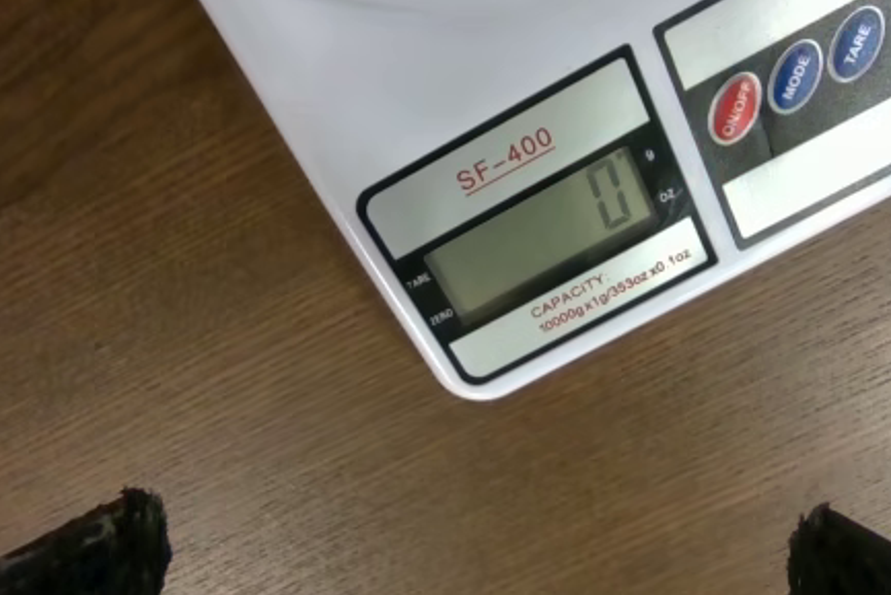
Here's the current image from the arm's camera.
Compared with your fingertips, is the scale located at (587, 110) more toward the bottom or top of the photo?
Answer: Top.
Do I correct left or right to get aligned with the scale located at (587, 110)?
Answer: Right.
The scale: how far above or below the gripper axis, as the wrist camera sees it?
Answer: 1.8 inches up.
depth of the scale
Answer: 5.7 inches.
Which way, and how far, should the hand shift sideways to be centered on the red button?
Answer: 2.1 inches to the right.
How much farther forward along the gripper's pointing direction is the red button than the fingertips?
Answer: 3.2 inches.
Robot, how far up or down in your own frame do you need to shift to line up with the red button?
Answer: 1.8 inches up.
